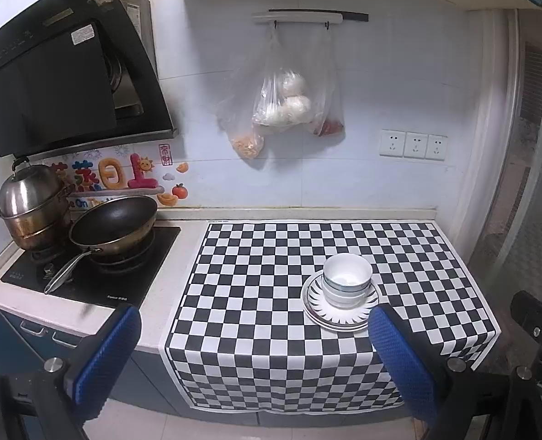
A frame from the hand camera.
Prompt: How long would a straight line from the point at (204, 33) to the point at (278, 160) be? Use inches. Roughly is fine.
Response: 21 in

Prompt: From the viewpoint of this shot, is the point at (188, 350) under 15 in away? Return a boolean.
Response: false

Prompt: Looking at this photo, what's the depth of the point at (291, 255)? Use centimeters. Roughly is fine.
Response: 93 cm

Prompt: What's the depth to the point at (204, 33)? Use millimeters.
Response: 759 mm

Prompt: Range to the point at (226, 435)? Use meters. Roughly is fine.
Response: 1.03 m

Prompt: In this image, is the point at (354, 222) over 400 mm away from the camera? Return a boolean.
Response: true

